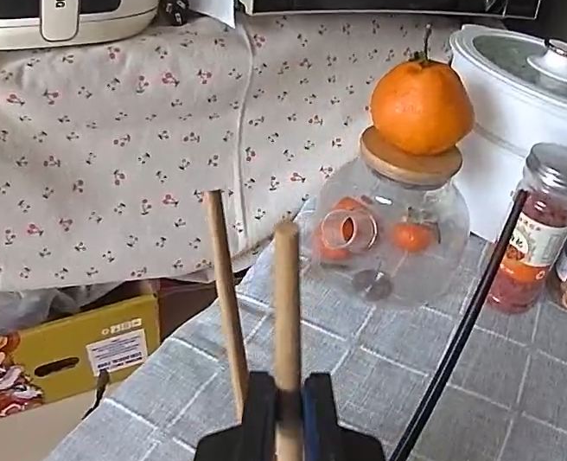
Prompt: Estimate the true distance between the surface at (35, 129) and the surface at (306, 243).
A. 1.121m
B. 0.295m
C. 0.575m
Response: B

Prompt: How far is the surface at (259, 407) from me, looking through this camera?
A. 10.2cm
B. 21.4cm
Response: A

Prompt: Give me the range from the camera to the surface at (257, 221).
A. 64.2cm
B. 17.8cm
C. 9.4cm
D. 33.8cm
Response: A

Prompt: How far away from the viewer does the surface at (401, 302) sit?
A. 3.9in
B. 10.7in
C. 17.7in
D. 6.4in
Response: C

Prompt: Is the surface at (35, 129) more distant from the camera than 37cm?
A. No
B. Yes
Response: B

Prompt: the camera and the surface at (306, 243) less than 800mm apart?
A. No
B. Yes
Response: B

